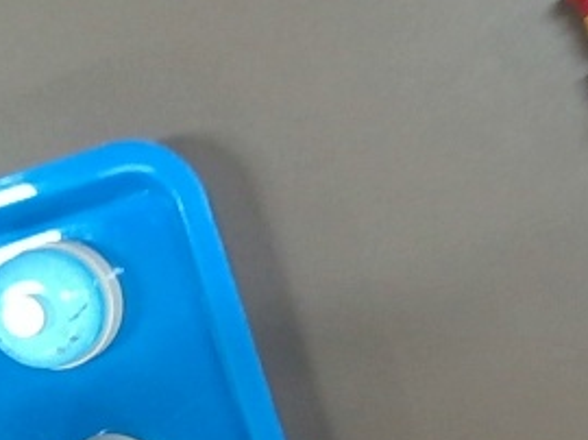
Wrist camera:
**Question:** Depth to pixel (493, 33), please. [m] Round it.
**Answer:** 0.40

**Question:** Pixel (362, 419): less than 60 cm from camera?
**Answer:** yes

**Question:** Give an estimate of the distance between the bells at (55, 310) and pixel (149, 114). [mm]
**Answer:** 105

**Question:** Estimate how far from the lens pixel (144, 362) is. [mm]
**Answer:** 434

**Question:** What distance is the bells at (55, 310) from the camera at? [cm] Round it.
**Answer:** 40

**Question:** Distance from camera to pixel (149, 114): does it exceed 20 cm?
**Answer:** yes

